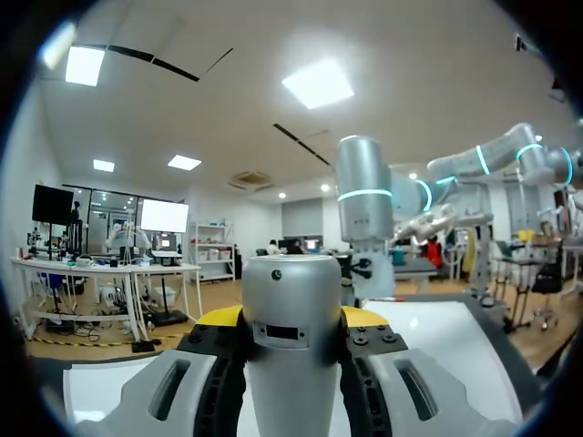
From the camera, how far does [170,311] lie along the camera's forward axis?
198.5 centimetres

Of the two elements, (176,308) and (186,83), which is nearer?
(186,83)

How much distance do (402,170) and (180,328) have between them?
4.834 m

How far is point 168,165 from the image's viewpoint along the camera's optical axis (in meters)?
3.257

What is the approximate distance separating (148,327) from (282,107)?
3107 millimetres

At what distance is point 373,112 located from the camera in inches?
82.94

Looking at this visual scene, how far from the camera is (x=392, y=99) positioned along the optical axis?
1.792 metres

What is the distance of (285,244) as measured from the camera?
20.090 feet

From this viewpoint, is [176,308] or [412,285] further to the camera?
[412,285]

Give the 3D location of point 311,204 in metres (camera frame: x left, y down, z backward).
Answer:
(-0.495, -0.639, -5.938)

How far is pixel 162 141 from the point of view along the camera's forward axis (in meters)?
2.443

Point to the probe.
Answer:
(291, 365)

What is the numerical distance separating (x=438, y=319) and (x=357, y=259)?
1.270 feet

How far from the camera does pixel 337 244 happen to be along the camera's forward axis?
5580 mm

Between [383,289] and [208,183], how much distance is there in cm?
515.6

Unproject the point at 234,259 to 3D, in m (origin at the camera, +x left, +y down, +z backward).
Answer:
(1.711, 0.974, -5.139)

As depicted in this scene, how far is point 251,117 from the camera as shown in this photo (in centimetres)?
228.6

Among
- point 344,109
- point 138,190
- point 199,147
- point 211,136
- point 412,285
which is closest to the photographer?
point 344,109
